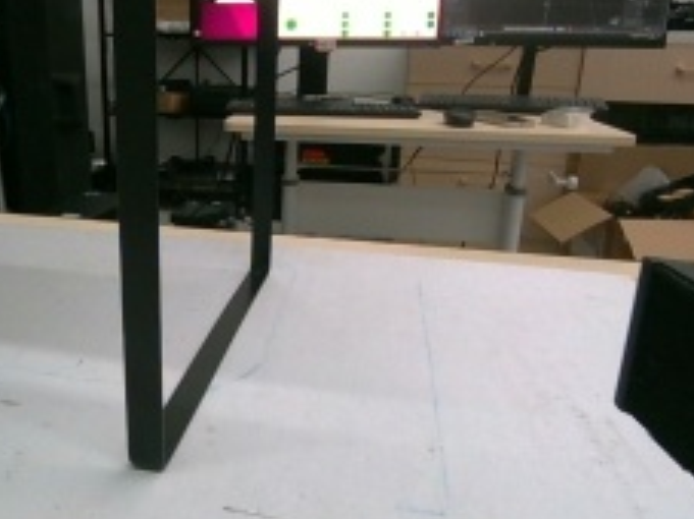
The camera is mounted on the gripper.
How far from the camera would you say the spot at pixel (334, 132) is?
A. 3.0 ft
B. 6.0 ft
C. 4.3 ft
D. 2.1 ft
=> C.
What is the direct line distance between the spot at pixel (224, 138) and the spot at pixel (53, 47)?
A. 2.4 ft
B. 3.6 ft
=> B.
If I'm looking through this camera, how far away is the spot at pixel (597, 166)?
A. 2.0 ft
B. 7.6 ft
C. 1.0 ft
D. 3.9 ft
=> B.
Along the viewing direction, how far away is the spot at pixel (337, 288)?
A. 0.6 ft
B. 0.4 ft
C. 1.3 ft
D. 0.9 ft
=> C.
Range to the spot at pixel (224, 138)?
A. 10.4 ft
B. 6.5 ft
=> A.
What depth would a depth sensor at the camera report for the spot at pixel (444, 230)?
A. 8.1 ft
B. 3.6 ft
C. 2.4 ft
D. 5.4 ft
=> D.
How far does the spot at pixel (337, 288) sit from the spot at pixel (25, 87)?
A. 7.3 ft
B. 14.5 ft
C. 3.7 ft
=> A.
Give me the range from the camera to the spot at pixel (53, 47).
A. 7.2 ft
B. 13.5 ft
=> A.
